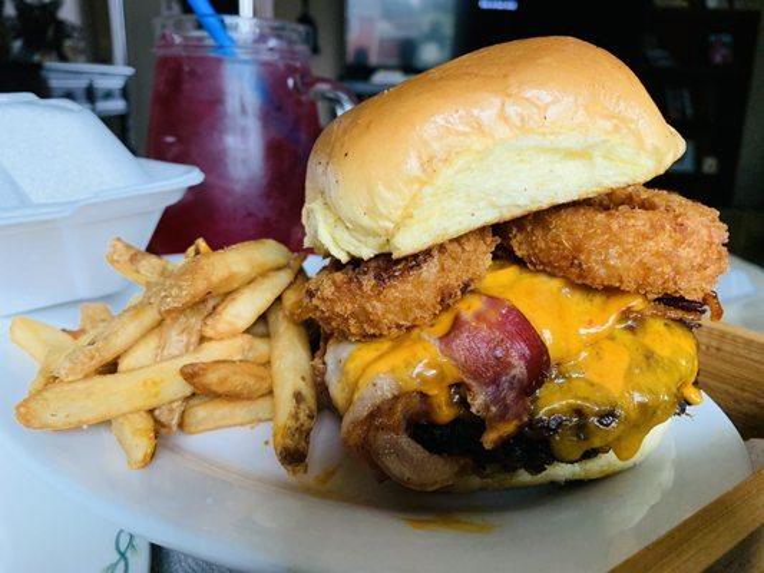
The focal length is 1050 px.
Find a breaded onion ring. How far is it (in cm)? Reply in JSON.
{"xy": [627, 242], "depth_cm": 32.7}
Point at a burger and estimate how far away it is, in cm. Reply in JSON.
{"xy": [506, 270], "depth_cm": 34.2}
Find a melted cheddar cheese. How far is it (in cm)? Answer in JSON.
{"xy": [582, 357], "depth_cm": 32.3}
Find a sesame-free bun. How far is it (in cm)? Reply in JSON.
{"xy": [480, 146], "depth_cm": 31.3}
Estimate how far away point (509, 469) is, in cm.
32.2
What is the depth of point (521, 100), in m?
0.315
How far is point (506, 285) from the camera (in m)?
0.336
